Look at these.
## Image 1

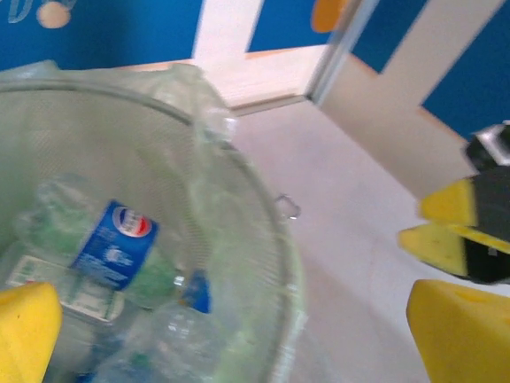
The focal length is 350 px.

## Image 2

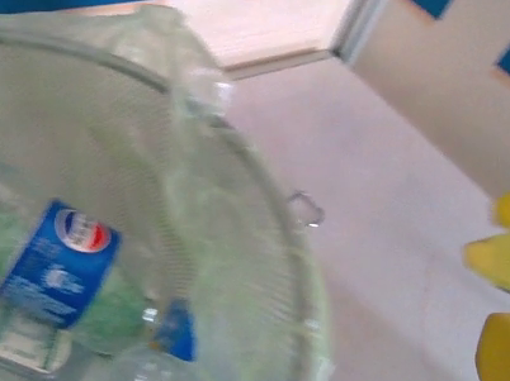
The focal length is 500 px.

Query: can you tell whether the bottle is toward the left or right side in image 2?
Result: left
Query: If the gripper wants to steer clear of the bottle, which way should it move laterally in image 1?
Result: right
